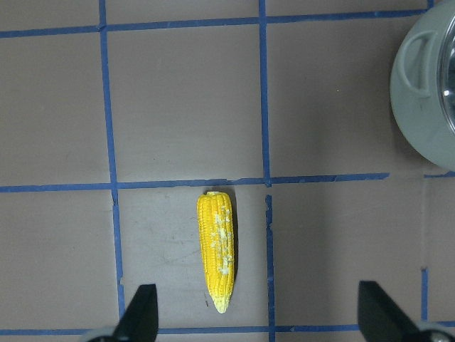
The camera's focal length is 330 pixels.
Measured along the approach axis, the fingertips are short of the corn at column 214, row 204 by 12.3 inches.
The z-distance from the camera to the pot handle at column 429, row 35 is 14.6 inches.
Relative to the gripper, the pot handle is on the right.
